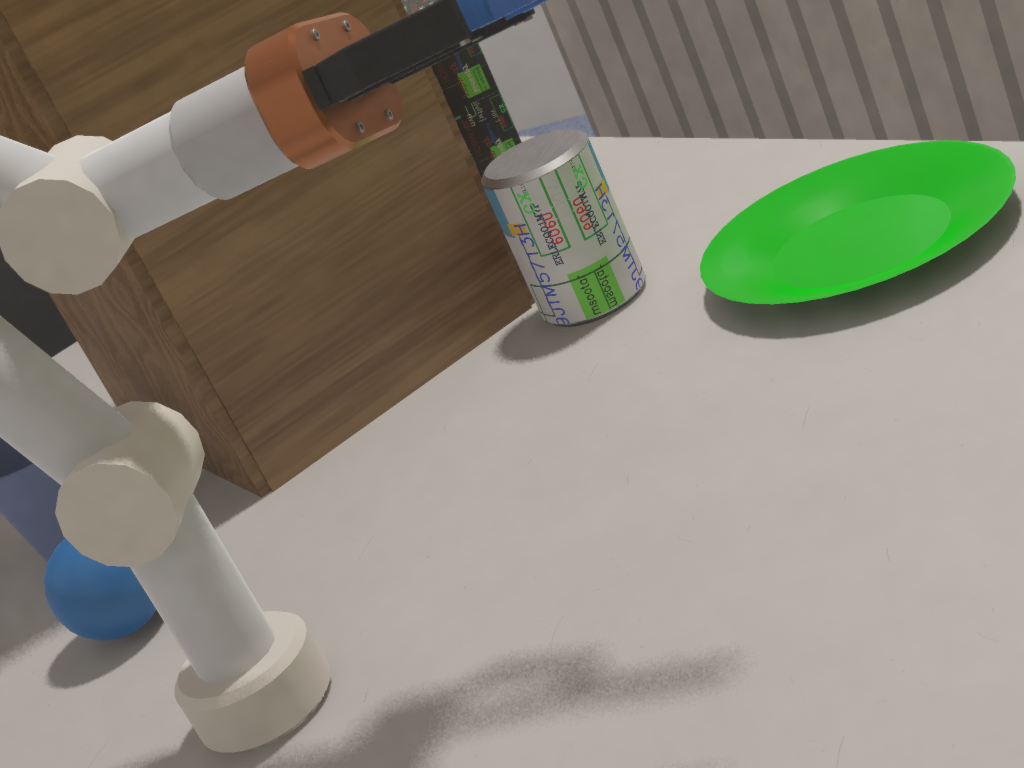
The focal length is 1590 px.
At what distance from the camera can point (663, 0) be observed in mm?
1555

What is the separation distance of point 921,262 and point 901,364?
2.99 inches

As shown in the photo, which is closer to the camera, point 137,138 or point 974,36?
point 137,138

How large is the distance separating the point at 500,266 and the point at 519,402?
5.38 inches

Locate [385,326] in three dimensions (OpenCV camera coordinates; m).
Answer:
(-0.082, -0.037, 1.030)

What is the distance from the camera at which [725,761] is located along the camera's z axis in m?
0.619

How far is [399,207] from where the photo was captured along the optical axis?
102.3 cm

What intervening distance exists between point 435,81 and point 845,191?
0.896ft

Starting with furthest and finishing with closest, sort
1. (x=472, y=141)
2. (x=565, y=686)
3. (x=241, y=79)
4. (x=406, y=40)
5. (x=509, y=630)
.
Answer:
(x=472, y=141)
(x=509, y=630)
(x=565, y=686)
(x=241, y=79)
(x=406, y=40)

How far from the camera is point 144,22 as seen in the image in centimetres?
91.4

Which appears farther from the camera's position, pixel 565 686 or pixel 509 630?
pixel 509 630

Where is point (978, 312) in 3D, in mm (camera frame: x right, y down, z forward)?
(246, -38, 839)

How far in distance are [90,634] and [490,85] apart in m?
0.524

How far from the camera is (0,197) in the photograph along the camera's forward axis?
2.247ft

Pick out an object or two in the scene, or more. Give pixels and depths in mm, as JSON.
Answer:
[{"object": "plate", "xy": [857, 222], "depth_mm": 986}]

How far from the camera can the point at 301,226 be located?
3.238 feet

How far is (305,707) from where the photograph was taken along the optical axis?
0.759m

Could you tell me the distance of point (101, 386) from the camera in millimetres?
1320
